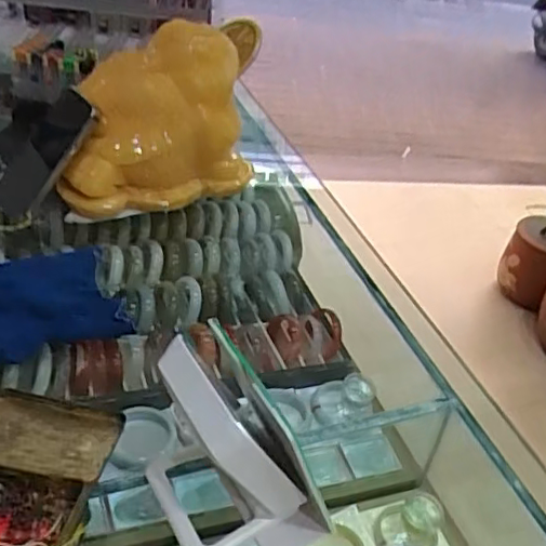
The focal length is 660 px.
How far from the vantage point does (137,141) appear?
748 millimetres

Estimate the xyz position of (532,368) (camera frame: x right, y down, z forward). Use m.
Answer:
(0.785, 0.288, 1.976)

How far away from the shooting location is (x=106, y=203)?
77.6 cm

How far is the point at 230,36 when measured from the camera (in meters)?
0.795

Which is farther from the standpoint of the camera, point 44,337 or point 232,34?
point 232,34

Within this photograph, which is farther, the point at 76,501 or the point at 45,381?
the point at 45,381

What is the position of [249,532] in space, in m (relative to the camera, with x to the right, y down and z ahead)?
(-0.017, 0.190, 0.479)

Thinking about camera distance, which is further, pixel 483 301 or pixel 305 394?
pixel 483 301

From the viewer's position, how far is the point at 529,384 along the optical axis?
1955 mm

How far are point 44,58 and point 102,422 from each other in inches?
23.85

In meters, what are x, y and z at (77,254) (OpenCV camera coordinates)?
(-0.214, -0.020, 0.725)

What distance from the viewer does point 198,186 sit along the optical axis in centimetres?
82.0

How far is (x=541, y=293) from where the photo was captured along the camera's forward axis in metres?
2.005

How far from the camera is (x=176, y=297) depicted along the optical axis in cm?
79.0

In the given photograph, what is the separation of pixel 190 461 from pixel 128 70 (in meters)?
0.460

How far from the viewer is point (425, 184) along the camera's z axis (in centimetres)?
273.5

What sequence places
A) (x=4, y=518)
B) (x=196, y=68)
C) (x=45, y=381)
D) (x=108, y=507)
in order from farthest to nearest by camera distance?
(x=196, y=68) → (x=45, y=381) → (x=108, y=507) → (x=4, y=518)

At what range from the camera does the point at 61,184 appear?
752 millimetres

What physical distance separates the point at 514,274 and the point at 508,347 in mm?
245

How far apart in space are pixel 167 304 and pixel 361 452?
0.283 m

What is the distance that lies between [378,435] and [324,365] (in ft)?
0.338

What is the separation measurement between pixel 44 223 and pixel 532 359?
1.606 metres

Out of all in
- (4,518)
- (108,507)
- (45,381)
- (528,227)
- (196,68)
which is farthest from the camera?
(528,227)
